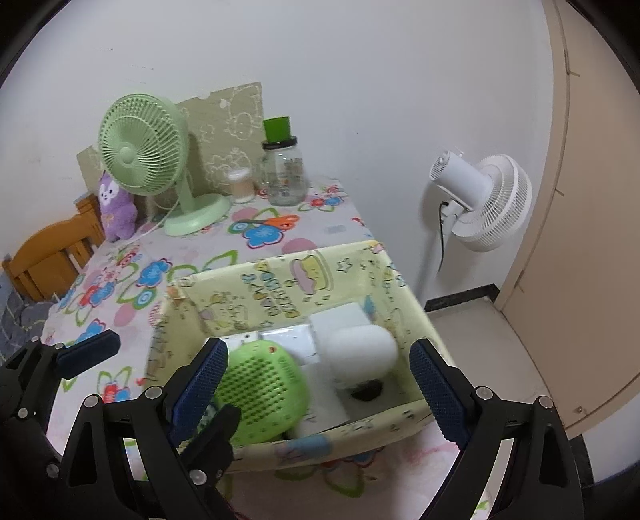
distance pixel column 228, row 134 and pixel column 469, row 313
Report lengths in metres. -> 1.298 metres.
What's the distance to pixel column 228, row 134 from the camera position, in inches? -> 19.9 inches.
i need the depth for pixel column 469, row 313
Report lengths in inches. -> 43.6 inches.
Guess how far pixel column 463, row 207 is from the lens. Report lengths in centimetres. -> 54.7 centimetres.
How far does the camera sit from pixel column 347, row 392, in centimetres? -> 19.7 centimetres.
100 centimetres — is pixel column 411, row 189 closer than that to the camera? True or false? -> True.
